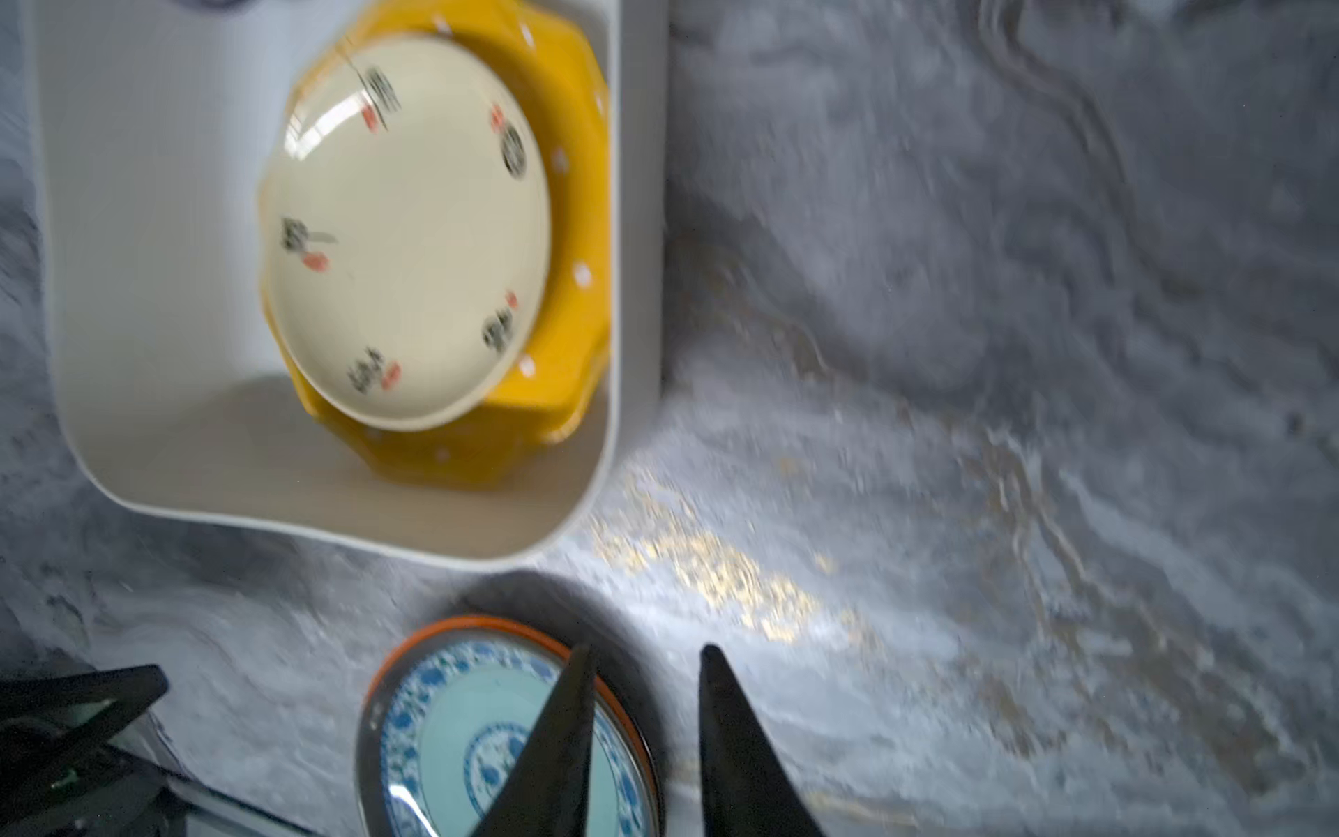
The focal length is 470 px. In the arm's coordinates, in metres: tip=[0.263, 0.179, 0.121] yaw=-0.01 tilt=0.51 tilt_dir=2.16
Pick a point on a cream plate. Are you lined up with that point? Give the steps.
Cream plate: at (406, 190)
Where the gripper would land: (718, 518)
Gap right in the picture ≈ -0.145 m
Gap up in the picture ≈ 0.140 m
Picture right, in the arm's axes = (cos(yaw), sin(yaw)) = (cos(-0.01), sin(-0.01)) = (1.000, -0.010)
Picture up, in the arm's axes = (-sin(yaw), cos(yaw)) = (0.010, 1.000)
Move = gap right * picture right + gap up * picture up = -0.145 * (1.000, -0.010) + 0.140 * (0.010, 1.000) = (-0.144, 0.141) m
Goal = tip + move = (0.263, 0.179) + (-0.144, 0.141) = (0.119, 0.320) m
Distance to move = sqrt((-0.144)^2 + 0.141^2) = 0.202 m
Lined up (within 0.02 m)? 0.202 >= 0.02, so no
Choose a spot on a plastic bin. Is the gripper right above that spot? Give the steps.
Plastic bin: at (160, 85)
Where the gripper would land: (718, 518)
Gap right in the picture ≈ -0.262 m
Gap up in the picture ≈ 0.187 m
Picture right, in the arm's axes = (cos(yaw), sin(yaw)) = (cos(-0.01), sin(-0.01)) = (1.000, -0.010)
Picture up, in the arm's axes = (-sin(yaw), cos(yaw)) = (0.010, 1.000)
Move = gap right * picture right + gap up * picture up = -0.262 * (1.000, -0.010) + 0.187 * (0.010, 1.000) = (-0.260, 0.190) m
Goal = tip + move = (0.263, 0.179) + (-0.260, 0.190) = (0.003, 0.369) m
Distance to move = sqrt((-0.260)^2 + 0.190^2) = 0.322 m
Lined up (within 0.02 m)? 0.322 >= 0.02, so no
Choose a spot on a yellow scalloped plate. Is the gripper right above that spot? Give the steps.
Yellow scalloped plate: at (532, 47)
Where the gripper would land: (718, 518)
Gap right in the picture ≈ -0.073 m
Gap up in the picture ≈ 0.180 m
Picture right, in the arm's axes = (cos(yaw), sin(yaw)) = (cos(-0.01), sin(-0.01)) = (1.000, -0.010)
Picture up, in the arm's axes = (-sin(yaw), cos(yaw)) = (0.010, 1.000)
Move = gap right * picture right + gap up * picture up = -0.073 * (1.000, -0.010) + 0.180 * (0.010, 1.000) = (-0.071, 0.181) m
Goal = tip + move = (0.263, 0.179) + (-0.071, 0.181) = (0.192, 0.360) m
Distance to move = sqrt((-0.071)^2 + 0.181^2) = 0.194 m
Lined up (within 0.02 m)? 0.194 >= 0.02, so no
